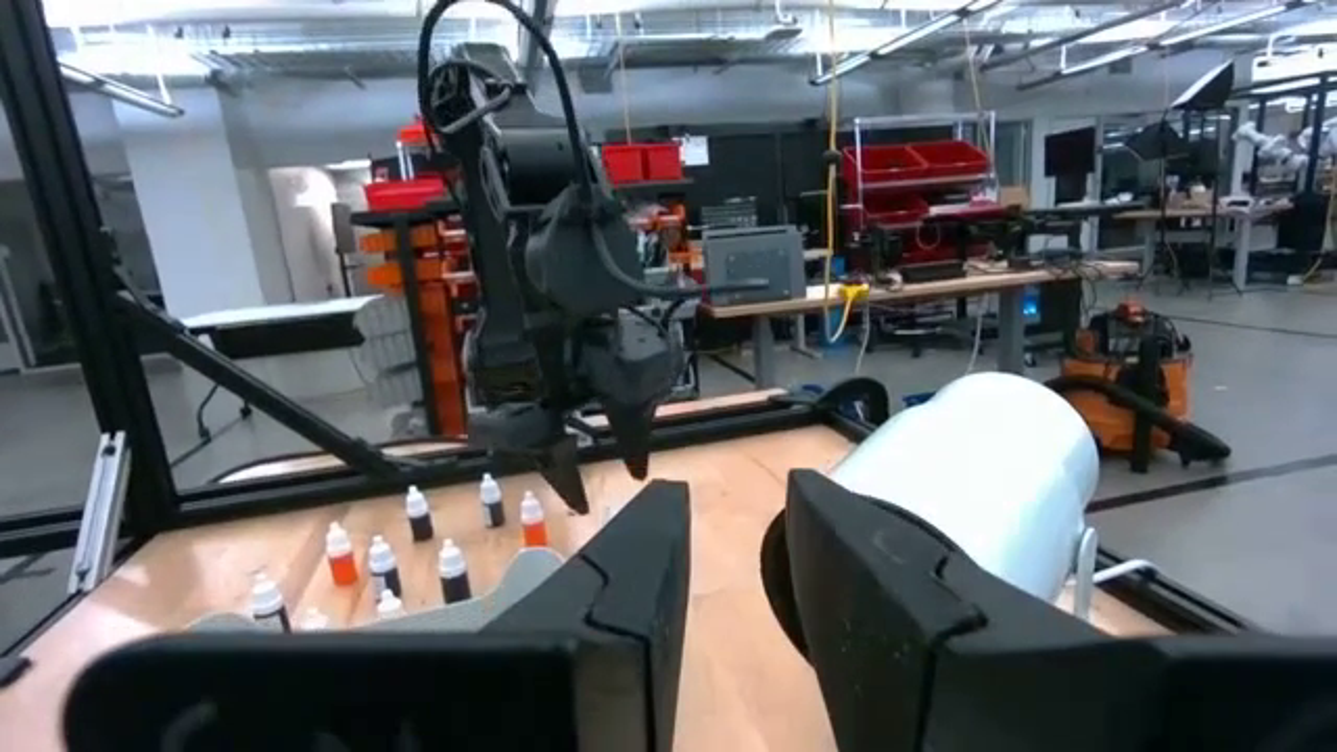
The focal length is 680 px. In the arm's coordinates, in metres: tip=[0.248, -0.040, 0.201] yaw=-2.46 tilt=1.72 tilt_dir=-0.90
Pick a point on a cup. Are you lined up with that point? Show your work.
Cup: pixel (982, 471)
Going straight down, the gripper lands: below the image
Error right in the image ~ 0.103 m
Error up in the image ~ 0.141 m
Image right, in the arm's axes = (cos(yaw), sin(yaw)) = (cos(-2.46), sin(-2.46)) = (-0.777, -0.630)
Image up, in the arm's axes = (-sin(yaw), cos(yaw)) = (0.630, -0.777)
Move = error right * image right + error up * image up = 0.103 * (-0.777, -0.630) + 0.141 * (0.630, -0.777) = (0.009, -0.174) m
Target = tip + move = (0.248, -0.040) + (0.009, -0.174) = (0.257, -0.214) m
Length of the move = sqrt(0.009**2 + (-0.174)**2) = 0.174 m
Lined up (within 0.02 m)? 0.174 >= 0.02, so no
